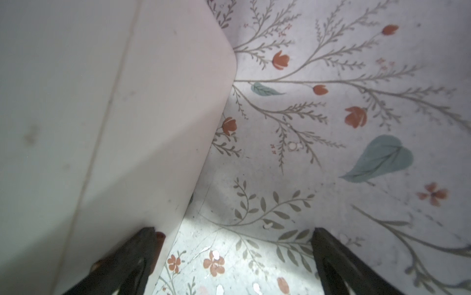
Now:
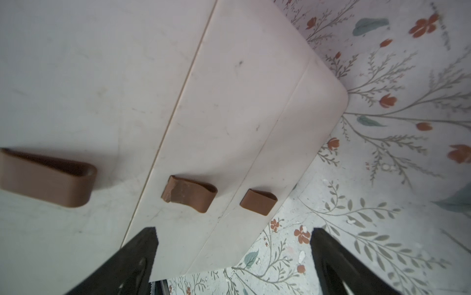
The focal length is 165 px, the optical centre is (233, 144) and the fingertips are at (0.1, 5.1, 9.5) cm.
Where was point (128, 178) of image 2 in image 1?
out of view
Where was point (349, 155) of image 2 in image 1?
[251, 139]
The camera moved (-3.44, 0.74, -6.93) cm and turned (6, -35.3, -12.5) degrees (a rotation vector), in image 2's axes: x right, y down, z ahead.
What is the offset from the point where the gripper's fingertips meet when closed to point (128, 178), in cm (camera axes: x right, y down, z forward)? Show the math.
Match in image 1: out of view, so can't triangulate
Depth ~ 10.6 cm
Right of the camera = (x - centre x) * depth / focal length = (128 - 233) * 10.6 / 165 = -6.7 cm
Down from the camera = (y - centre y) * depth / focal length = (178 - 144) * 10.6 / 165 = 2.2 cm
From the fingertips = (right, down, depth) - fingertips = (-6.7, 2.2, 10.6) - (0.1, 5.1, 9.5) = (-6.8, -2.9, 1.1) cm
Would closing now pinch that exact spot? no
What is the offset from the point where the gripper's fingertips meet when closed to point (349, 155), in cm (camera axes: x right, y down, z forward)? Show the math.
Match in image 1: (251, 139)
Lens distortion: small
Corrected for the turn = (251, 139) rotated by (-6, 35.3, 12.5) degrees = (377, 177)
Parallax in x = 377 - 349 = 28 px
Pixels from centre = 377 - 233 = 144 px
Depth = (focal length * move right - pixels from centre * move ahead) / parallax = (165 * (-3.44) - 144 * (-6.93)) / 28 = (-567.6 - (-997.92)) / 28 = 430.32 / 28 = 15.4 cm
Right of the camera = (x - centre x) * depth / focal length = (349 - 233) * 15.4 / 165 = 10.8 cm
Down from the camera = (y - centre y) * depth / focal length = (155 - 144) * 15.4 / 165 = 1.0 cm
From the fingertips = (right, down, depth) - fingertips = (10.8, 1.0, 15.4) - (0.1, 5.1, 9.5) = (10.7, -4.1, 5.9) cm
Would closing now pinch that exact spot? no
